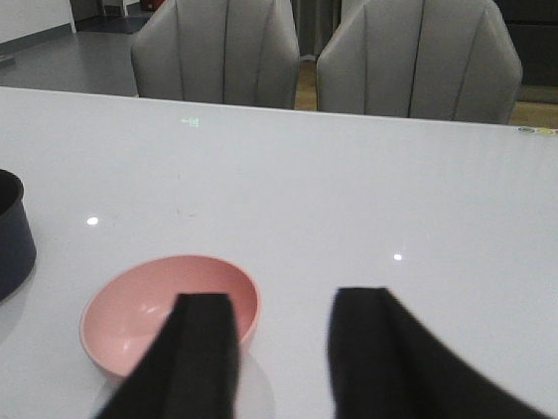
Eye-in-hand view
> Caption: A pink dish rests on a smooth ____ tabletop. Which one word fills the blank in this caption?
White
> What's the camera depth reading for pixel (x=157, y=160), in centimetres? Leave out the unit.
73.3
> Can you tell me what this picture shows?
A pink bowl and part of a dark round container sit on a glossy white table, with grey padded chairs behind it and blurry dark gripper fingers in the foreground.
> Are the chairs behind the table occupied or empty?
They look empty
